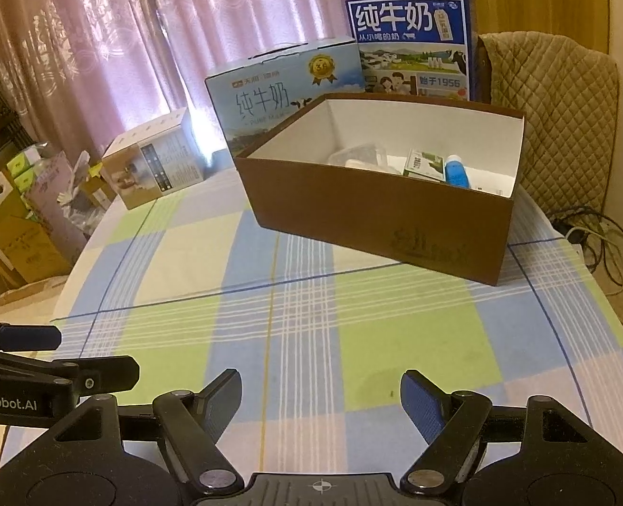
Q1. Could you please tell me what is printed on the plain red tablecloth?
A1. It isn't plain red; it's multicoloured plaid.

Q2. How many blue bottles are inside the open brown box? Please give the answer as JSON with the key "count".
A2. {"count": 1}

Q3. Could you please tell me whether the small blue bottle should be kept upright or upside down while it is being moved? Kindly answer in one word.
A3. Upright

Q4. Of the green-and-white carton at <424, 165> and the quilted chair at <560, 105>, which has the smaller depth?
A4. The green-and-white carton

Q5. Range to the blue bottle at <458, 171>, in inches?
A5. 19.1 in

